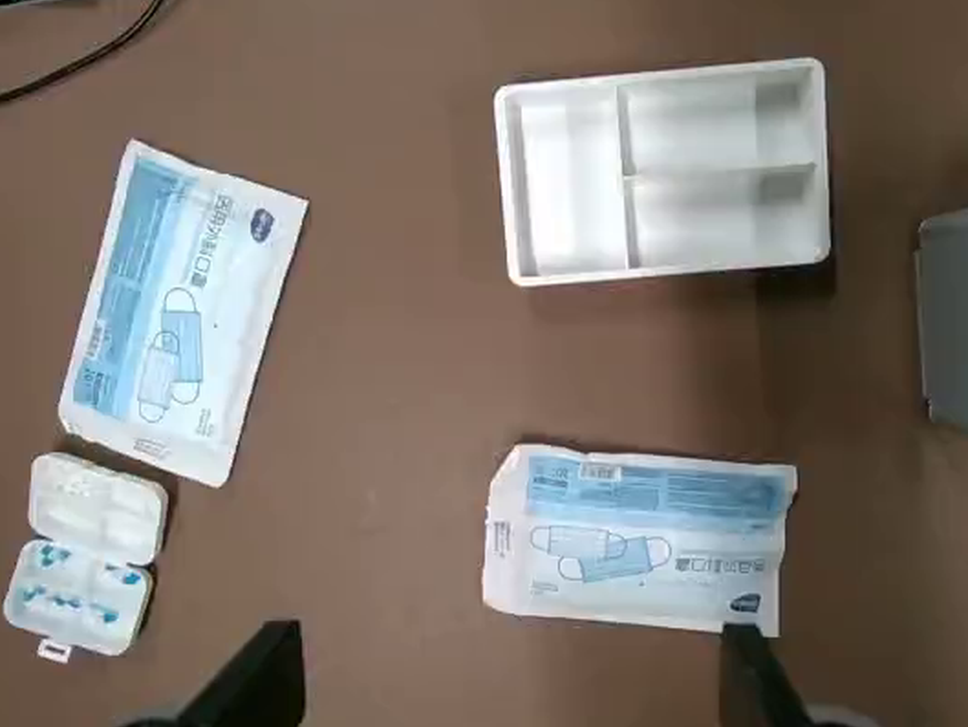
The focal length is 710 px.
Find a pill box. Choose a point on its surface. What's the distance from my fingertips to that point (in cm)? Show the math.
Where the fingertips would meet: pixel (516, 634), depth ≈ 15.6 cm
Pill box: pixel (81, 585), depth ≈ 59.8 cm
Ahead = object depth − fingertip depth = 59.8 − 15.6 = 44.2 cm
Right of the fingertips ≈ -39.3 cm
Down from the fingertips ≈ 10.3 cm
Straight-line distance = √(ahead² + right² + down²) = √(44.2² + (-39.3)² + 10.3²) = 60.0 cm
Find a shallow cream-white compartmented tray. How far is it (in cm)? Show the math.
Location: (674, 173)
Edge pixels: (503, 185), (825, 159)
Size in pixels = √((825 − 503)² + (185 − 159)²) = 323 px
Real size ≈ 23.4 cm
Distance from the camera = focal length × real size ÷ size in pixels = 710 × 23.4 ÷ 323 = 51.4 cm
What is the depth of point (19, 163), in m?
0.562
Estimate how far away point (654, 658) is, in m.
0.598
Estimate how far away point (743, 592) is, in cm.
58.1
